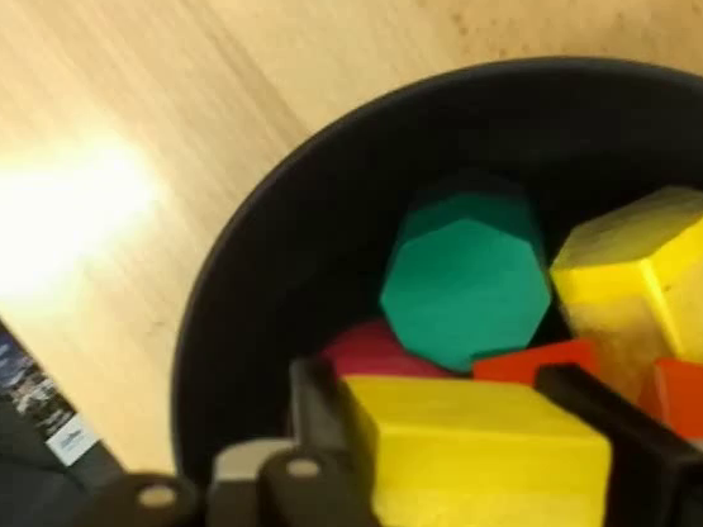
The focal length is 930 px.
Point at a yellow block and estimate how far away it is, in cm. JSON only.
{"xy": [488, 511], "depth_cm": 14.4}
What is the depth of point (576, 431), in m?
0.14
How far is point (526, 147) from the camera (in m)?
0.23
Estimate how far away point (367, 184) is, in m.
0.23
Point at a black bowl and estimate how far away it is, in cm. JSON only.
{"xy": [588, 82], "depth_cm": 18.0}
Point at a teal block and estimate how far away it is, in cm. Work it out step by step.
Location: (468, 294)
Endpoints: (430, 190), (493, 355)
Size in the image = √((493 - 430)² + (355 - 190)²) = 177 px
True size ≈ 4.5 cm
Depth = focal length × true size / size in the image = 930 × 4.5 / 177 = 23.6 cm
